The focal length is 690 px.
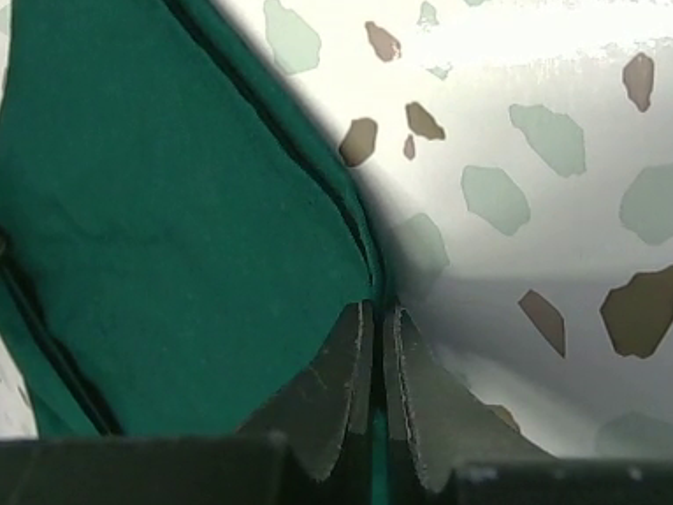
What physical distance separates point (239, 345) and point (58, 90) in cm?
10.9

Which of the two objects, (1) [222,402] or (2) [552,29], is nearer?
(2) [552,29]

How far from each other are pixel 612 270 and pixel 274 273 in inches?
3.60

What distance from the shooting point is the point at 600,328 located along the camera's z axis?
0.402 ft

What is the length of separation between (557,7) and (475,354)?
72mm

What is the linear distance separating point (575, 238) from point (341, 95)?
60 millimetres

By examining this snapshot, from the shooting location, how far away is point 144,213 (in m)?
0.222

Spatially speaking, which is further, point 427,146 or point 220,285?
point 220,285

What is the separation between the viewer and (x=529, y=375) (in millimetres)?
138

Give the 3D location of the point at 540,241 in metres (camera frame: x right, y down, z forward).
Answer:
(0.038, -0.002, 0.126)

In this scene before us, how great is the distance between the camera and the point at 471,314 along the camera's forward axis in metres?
0.143

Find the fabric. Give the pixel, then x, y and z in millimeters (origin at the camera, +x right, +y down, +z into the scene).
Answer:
[164, 208], at (-51, -13, 212)

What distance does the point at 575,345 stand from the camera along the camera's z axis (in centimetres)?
12.8

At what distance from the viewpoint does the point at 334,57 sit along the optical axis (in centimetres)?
14.7

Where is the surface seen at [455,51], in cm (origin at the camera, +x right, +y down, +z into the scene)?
(2.2, -3.7, 12.5)

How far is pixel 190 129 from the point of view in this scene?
0.190 metres

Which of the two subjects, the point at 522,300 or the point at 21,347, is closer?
the point at 522,300

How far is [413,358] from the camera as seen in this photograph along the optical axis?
4.28 inches
